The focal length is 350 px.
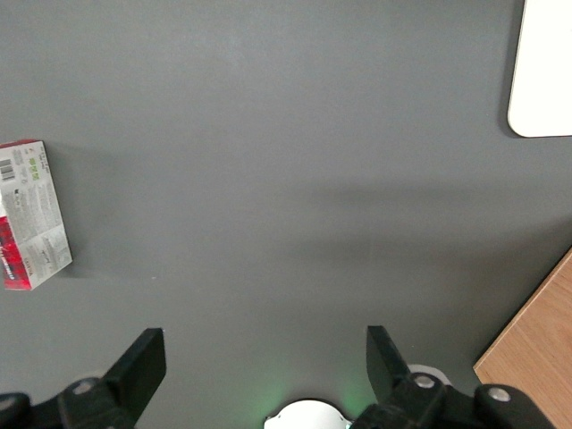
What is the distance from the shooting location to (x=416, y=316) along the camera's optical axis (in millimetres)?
613

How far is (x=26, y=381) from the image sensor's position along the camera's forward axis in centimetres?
71.7

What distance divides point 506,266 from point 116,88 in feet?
2.22

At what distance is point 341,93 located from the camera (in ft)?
1.63

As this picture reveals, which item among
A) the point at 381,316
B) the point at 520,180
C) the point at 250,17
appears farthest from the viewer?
the point at 381,316

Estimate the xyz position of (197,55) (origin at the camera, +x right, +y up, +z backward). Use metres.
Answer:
(-0.130, 0.232, -0.491)

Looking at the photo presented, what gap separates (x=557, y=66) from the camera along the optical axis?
18.30 inches

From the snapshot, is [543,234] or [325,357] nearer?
[543,234]

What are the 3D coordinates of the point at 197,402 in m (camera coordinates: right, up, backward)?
(-0.189, -0.379, -0.711)

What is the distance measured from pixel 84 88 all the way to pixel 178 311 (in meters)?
0.40

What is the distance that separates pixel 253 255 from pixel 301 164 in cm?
17.5

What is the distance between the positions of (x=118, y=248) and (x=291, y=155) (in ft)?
1.12

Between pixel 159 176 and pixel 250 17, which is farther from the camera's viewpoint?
pixel 159 176

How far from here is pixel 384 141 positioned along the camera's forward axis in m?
0.52

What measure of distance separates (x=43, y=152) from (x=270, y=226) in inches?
14.94

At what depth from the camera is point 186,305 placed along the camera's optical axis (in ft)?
2.08

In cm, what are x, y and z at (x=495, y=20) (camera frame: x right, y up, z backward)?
(27.3, 26.3, -45.5)

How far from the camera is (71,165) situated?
21.88 inches

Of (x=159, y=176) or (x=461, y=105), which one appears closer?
(x=461, y=105)

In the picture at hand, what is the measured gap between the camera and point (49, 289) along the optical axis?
638mm

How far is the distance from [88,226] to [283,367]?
0.44 metres

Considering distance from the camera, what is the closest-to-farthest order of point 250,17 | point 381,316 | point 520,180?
point 250,17
point 520,180
point 381,316

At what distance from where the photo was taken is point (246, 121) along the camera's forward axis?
51.7 centimetres
